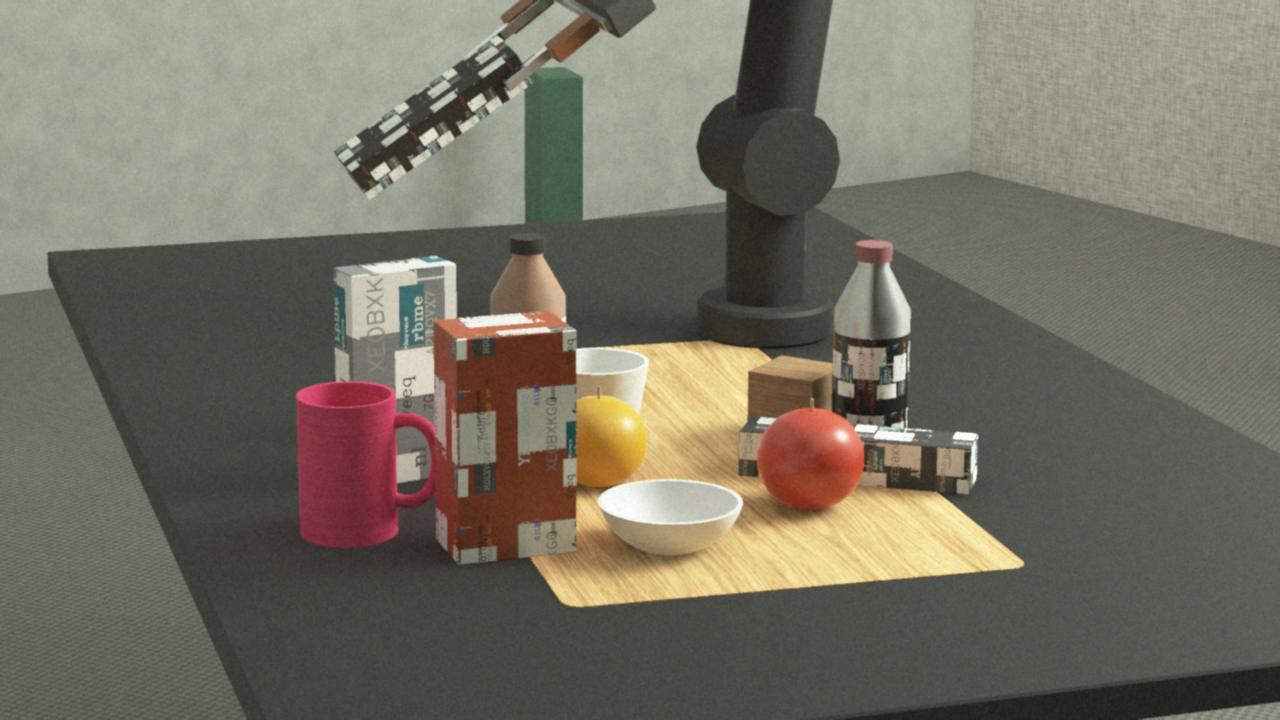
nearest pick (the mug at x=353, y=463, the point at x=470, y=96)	The mug at x=353, y=463
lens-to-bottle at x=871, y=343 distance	7.1 feet
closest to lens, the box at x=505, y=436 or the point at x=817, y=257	The box at x=505, y=436
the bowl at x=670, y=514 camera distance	6.6 feet
